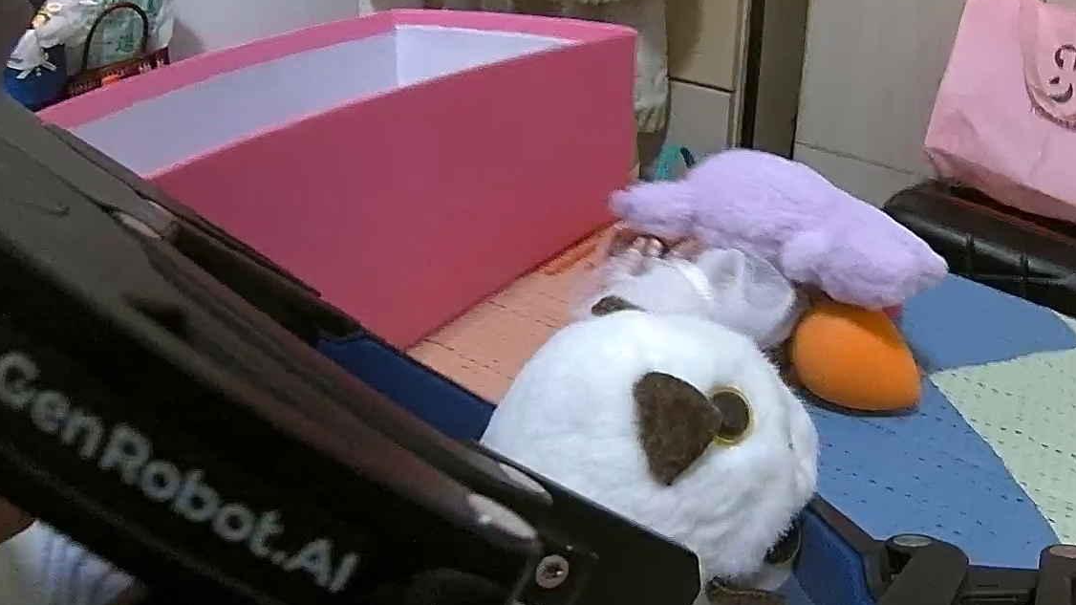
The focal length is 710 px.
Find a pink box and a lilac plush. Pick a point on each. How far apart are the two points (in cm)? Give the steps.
Pink box: at (406, 158), depth ≈ 25.1 cm
Lilac plush: at (767, 205), depth ≈ 24.3 cm
Offset across the image ≈ 13.3 cm
Depth offset = 25.1 − 24.3 = 0.8 cm
Straight-line distance = √(offset across the image² + depth offset²) = √(13.3² + 0.8²) = 13.3 cm
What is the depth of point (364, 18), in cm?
42.0
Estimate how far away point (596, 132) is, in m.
0.359
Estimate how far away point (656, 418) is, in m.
0.125
